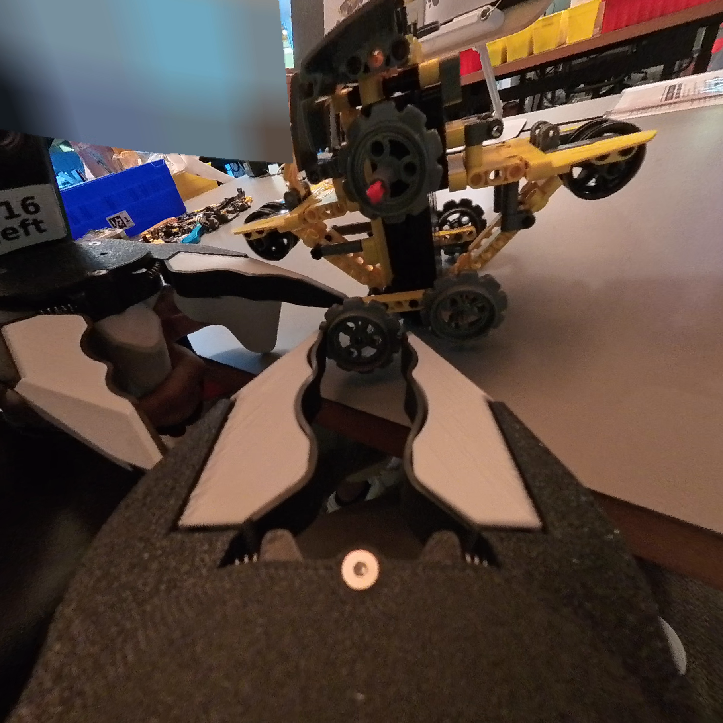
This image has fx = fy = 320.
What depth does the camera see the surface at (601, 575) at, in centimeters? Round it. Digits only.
5

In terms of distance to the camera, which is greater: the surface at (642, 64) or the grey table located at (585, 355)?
surface at (642, 64)

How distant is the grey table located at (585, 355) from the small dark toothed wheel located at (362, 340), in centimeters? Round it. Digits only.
10

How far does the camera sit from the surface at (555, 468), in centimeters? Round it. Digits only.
7

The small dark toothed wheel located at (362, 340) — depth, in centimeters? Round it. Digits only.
15

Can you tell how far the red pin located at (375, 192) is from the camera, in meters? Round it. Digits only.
0.13

